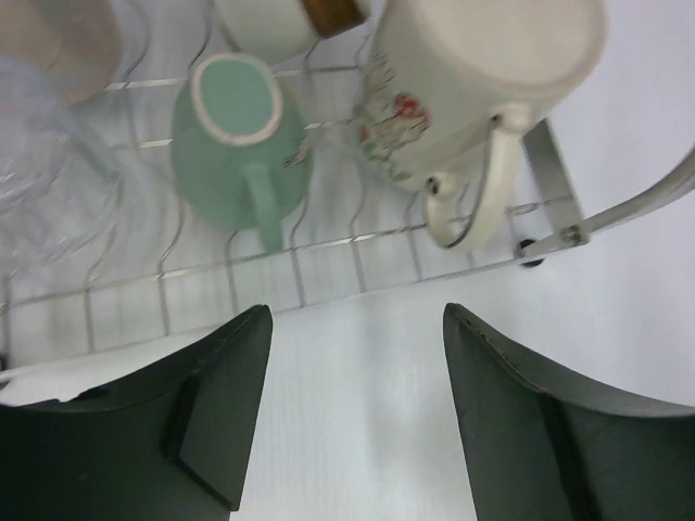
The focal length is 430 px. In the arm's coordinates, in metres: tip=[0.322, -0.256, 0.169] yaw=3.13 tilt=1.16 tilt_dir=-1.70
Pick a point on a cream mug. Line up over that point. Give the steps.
Cream mug: at (464, 75)
Spot straight below the gripper: (302, 348)
Offset right in the picture ≈ 0.046 m
Offset up in the picture ≈ 0.104 m
Picture right, in the arm's axes = (cos(yaw), sin(yaw)) = (cos(3.13), sin(3.13)) = (-1.000, 0.012)
Picture up, in the arm's axes = (-sin(yaw), cos(yaw)) = (-0.012, -1.000)
Move = offset right × picture right + offset up × picture up = 0.046 × (-1.000, 0.012) + 0.104 × (-0.012, -1.000) = (-0.047, -0.103) m
Goal = tip + move = (0.322, -0.256) + (-0.047, -0.103) = (0.275, -0.359) m
Length of the move = √((-0.047)² + (-0.103)²) = 0.113 m
Already lined up (within 0.02 m)? 0.113 ≥ 0.02, so no
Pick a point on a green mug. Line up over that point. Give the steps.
Green mug: at (242, 162)
Spot straight below the gripper: (302, 348)
Offset right in the picture ≈ -0.045 m
Offset up in the picture ≈ 0.081 m
Picture right, in the arm's axes = (cos(yaw), sin(yaw)) = (cos(3.13), sin(3.13)) = (-1.000, 0.012)
Picture up, in the arm's axes = (-sin(yaw), cos(yaw)) = (-0.012, -1.000)
Move = offset right × picture right + offset up × picture up = -0.045 × (-1.000, 0.012) + 0.081 × (-0.012, -1.000) = (0.044, -0.082) m
Goal = tip + move = (0.322, -0.256) + (0.044, -0.082) = (0.366, -0.338) m
Length of the move = √(0.044² + (-0.082)²) = 0.093 m
Already lined up (within 0.02 m)? 0.093 ≥ 0.02, so no
